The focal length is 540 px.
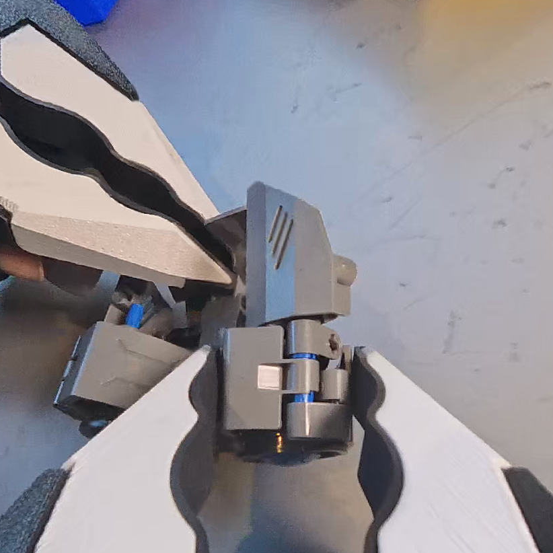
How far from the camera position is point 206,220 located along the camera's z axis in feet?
0.583

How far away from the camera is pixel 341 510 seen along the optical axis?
0.510 feet

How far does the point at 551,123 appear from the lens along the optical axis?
0.234 m

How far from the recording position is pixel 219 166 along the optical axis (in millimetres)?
288

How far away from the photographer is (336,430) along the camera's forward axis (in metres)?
0.119

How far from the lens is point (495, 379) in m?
0.169

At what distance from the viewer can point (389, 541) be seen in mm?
71

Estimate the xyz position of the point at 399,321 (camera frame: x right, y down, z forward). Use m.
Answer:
(0.045, 0.019, 0.195)

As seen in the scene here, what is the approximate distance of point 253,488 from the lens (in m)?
0.169

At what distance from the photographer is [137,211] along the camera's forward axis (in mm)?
173
